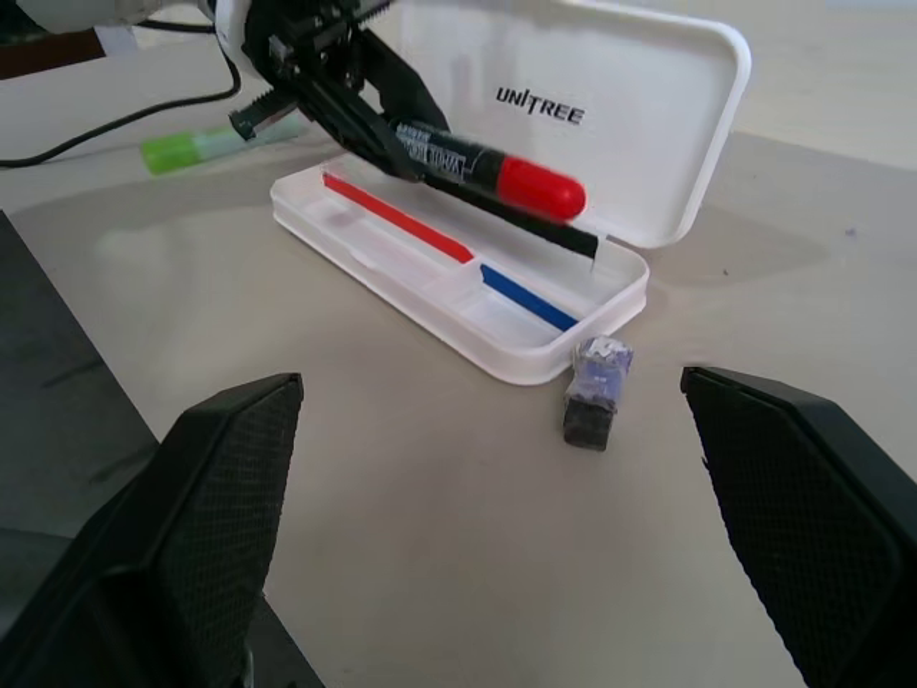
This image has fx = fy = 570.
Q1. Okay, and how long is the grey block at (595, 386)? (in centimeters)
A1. 4.0 centimeters

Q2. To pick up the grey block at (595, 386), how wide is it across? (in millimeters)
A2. 16 millimeters

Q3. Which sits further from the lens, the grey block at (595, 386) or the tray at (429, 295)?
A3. The tray

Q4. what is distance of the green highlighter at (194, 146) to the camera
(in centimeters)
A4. 37.5 centimeters

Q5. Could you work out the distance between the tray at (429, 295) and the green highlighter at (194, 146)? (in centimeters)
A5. 24.6 centimeters

